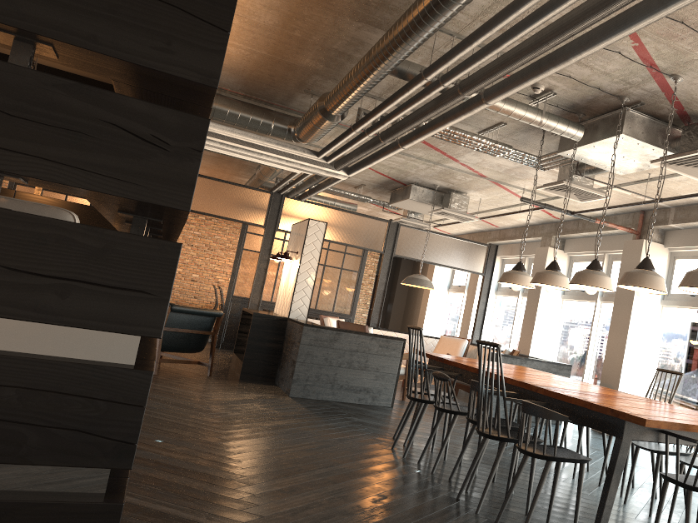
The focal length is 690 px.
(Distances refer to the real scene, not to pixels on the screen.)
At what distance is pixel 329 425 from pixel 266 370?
9.20 feet

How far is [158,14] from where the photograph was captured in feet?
7.71

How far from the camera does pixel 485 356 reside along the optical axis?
435 cm

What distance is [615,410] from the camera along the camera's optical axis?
11.5 ft

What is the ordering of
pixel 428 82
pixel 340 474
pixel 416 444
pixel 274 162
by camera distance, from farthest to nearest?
pixel 274 162, pixel 416 444, pixel 428 82, pixel 340 474

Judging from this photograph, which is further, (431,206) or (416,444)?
(431,206)

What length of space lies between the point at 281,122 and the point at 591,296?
17.9 ft

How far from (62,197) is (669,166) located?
10136 mm

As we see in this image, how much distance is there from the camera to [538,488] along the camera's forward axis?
3687mm

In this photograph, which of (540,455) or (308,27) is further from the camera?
(308,27)

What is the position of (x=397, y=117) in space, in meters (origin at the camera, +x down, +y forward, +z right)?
(-1.21, 6.02, 0.40)

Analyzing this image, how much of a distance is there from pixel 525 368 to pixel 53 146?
17.0ft

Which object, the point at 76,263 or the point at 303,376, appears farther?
the point at 303,376

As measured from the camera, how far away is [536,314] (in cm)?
1132

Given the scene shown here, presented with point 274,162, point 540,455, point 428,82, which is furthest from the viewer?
point 274,162

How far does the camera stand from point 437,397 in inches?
210

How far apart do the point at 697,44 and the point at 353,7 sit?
234cm

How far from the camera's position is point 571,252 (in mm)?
11197

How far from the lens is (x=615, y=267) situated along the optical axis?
33.3ft

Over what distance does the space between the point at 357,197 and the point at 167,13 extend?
382 inches

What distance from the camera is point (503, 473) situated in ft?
17.6

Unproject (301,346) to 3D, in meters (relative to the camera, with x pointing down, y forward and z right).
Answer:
(0.96, 8.28, -0.48)

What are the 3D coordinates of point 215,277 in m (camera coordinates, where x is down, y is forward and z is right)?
(0.38, 17.00, -2.74)
